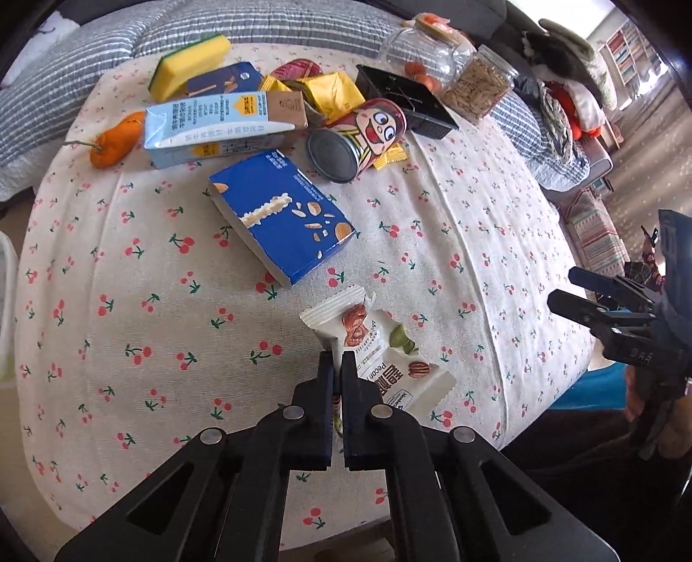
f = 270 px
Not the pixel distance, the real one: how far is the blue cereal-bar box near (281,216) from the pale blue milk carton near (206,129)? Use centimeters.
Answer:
8.5
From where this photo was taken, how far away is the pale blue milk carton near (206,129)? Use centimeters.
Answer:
13.9
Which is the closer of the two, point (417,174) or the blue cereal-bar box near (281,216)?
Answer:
blue cereal-bar box near (281,216)
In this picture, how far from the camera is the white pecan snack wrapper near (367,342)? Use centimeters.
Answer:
14.9
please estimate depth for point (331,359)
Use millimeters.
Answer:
113
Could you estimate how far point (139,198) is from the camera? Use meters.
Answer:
0.152
